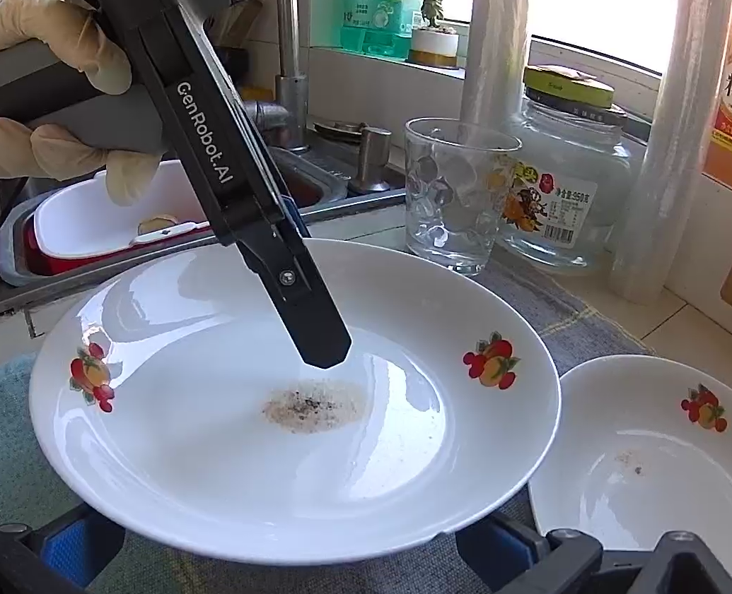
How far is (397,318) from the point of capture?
20.8cm

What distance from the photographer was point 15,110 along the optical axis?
0.174 meters

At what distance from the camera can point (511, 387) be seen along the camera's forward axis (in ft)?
0.537

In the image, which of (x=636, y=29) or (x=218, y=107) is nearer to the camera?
(x=218, y=107)

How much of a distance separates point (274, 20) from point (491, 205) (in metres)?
0.629

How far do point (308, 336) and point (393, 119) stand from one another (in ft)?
1.744

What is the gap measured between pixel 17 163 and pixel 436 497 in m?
0.199

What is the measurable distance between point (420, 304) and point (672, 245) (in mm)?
267

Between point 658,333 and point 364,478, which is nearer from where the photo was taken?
point 364,478

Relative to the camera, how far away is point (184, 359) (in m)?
0.176

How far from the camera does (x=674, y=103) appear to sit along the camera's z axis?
0.313m

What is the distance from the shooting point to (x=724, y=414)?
0.237 meters

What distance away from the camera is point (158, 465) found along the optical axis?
135 mm

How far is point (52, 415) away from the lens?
11.6 cm

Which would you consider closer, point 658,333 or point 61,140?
point 61,140

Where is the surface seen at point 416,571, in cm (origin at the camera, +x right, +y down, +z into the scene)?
(2.1, 10.0, 17.5)

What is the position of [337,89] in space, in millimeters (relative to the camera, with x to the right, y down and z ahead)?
(-33, -299, 714)
